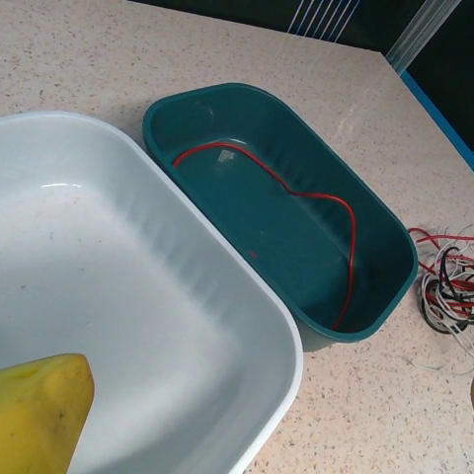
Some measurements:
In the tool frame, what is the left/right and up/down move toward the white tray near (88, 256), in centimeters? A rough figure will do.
You'd move 14 cm to the left and 6 cm down.
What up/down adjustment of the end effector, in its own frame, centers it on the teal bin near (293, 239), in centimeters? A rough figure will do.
The gripper's vertical error to the teal bin near (293, 239), expressed in its own frame, is 10 cm down.
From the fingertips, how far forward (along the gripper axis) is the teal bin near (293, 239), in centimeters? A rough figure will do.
It's 26 cm.
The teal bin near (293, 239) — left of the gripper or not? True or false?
false
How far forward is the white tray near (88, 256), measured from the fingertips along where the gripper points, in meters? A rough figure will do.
That'd be 0.17 m.
